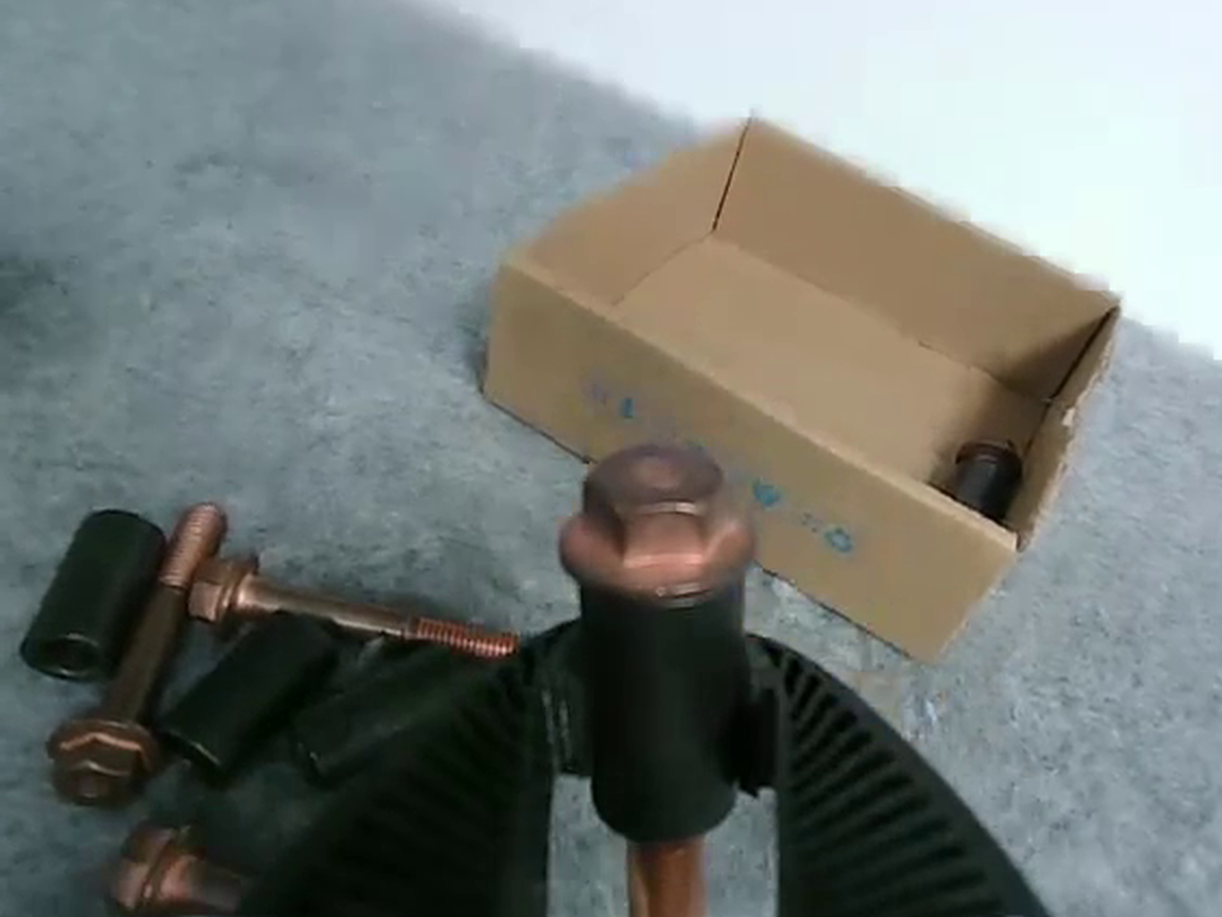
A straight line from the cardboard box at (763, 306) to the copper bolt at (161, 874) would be 258 mm long.
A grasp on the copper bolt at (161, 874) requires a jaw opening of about 19 mm.
